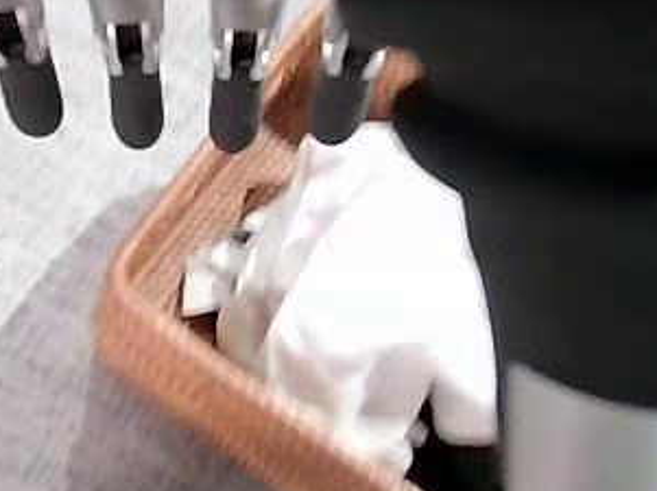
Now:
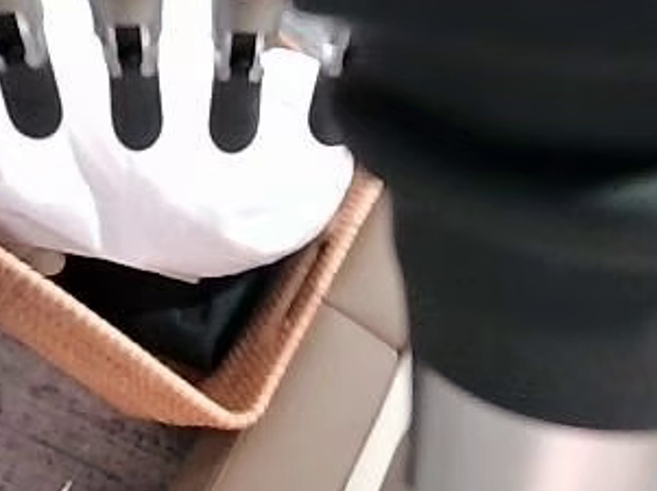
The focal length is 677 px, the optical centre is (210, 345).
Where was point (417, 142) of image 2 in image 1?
on the gripper
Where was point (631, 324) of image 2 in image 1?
on the gripper
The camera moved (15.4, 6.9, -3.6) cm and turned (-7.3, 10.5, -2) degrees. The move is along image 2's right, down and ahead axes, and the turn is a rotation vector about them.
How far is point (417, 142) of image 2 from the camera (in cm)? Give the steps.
Match in image 1: it moves with the camera, so can't triangulate
Depth ≈ 6.8 cm
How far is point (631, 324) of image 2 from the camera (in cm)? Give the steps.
Match in image 1: it moves with the camera, so can't triangulate
Depth ≈ 7.0 cm
